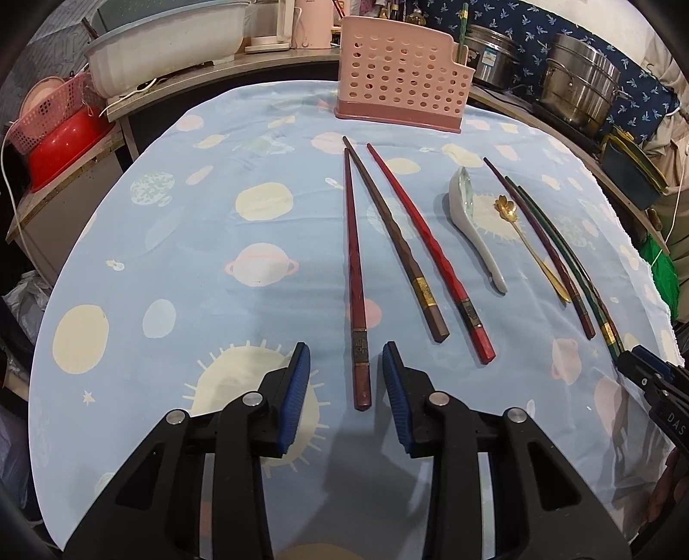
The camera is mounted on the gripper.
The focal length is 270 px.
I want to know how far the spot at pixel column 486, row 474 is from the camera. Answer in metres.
0.090 m.
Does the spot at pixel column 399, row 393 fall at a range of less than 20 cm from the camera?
Yes.
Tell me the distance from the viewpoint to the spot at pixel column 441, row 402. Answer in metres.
0.073 m.
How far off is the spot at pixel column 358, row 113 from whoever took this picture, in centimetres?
30.0 cm.
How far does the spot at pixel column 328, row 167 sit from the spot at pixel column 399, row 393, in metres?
0.203 m.
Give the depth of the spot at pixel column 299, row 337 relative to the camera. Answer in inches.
5.2 in.
